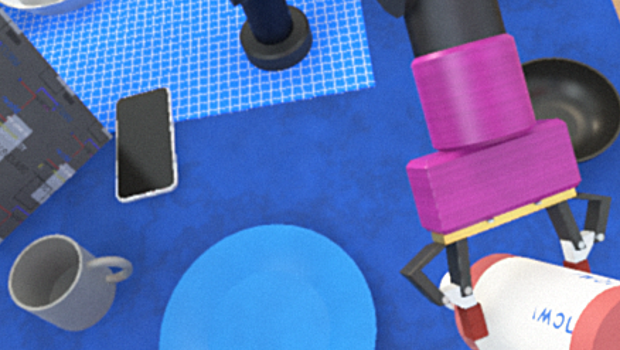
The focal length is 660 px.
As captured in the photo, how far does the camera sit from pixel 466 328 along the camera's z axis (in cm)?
39.3

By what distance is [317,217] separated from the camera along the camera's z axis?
0.77m

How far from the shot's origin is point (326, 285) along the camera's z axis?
0.72m

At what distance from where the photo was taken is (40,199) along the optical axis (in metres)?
0.84

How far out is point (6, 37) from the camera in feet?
2.20

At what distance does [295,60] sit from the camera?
2.809 feet

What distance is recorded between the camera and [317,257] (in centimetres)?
73.2
